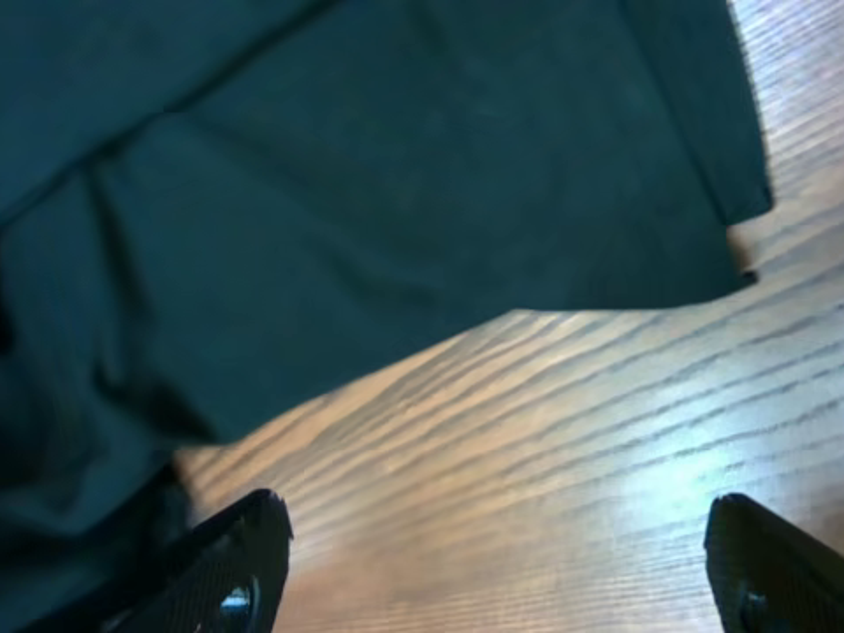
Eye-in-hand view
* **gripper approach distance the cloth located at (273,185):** 7in
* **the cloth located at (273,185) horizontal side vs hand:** left
